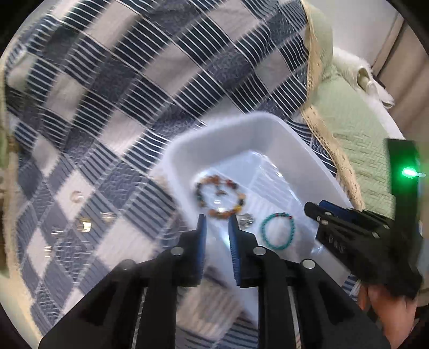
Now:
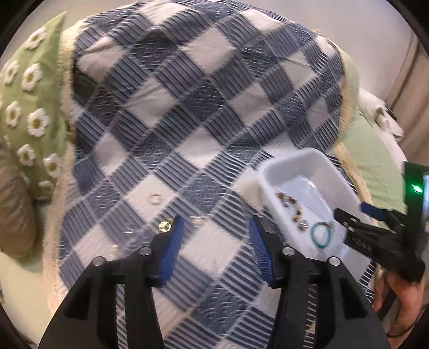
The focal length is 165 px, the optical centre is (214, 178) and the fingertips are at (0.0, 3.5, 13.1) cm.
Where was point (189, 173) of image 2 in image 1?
[108, 163]
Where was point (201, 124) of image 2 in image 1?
[117, 105]
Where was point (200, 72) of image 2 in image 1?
[102, 48]
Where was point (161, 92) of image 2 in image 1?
[71, 83]
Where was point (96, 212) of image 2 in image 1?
[37, 215]
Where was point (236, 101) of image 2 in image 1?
[150, 69]
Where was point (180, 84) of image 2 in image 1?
[86, 69]
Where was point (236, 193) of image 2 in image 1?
[152, 181]
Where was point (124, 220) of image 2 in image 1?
[53, 221]
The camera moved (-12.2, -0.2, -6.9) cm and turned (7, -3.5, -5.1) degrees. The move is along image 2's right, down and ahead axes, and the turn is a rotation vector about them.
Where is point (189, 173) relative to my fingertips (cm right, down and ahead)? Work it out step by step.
Match in image 1: (108, 163)
Lens distortion: too large to triangulate
Estimated depth ~ 33.4 cm
Right of the camera = (x - centre x) * depth / focal length = (189 - 214) * 33.4 / 165 = -5.1 cm
Down from the camera = (y - centre y) * depth / focal length = (173 - 178) * 33.4 / 165 = -1.0 cm
Offset = (right, down, depth) - fingertips = (-5.1, -1.0, 33.4) - (0.0, 3.5, 13.1) = (-5.1, -4.5, 20.3) cm
Would the fingertips close on that exact spot? no
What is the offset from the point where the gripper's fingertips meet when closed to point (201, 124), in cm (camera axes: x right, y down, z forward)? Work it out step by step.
Match in image 1: (117, 105)
Lens distortion: too large to triangulate
Estimated depth ~ 33.2 cm
Right of the camera ~ -2.6 cm
Down from the camera ~ -11.2 cm
Offset = (right, down, depth) - fingertips = (-2.6, -11.2, 33.2) - (0.0, 3.5, 13.1) = (-2.6, -14.7, 20.1) cm
Would the fingertips close on that exact spot? no
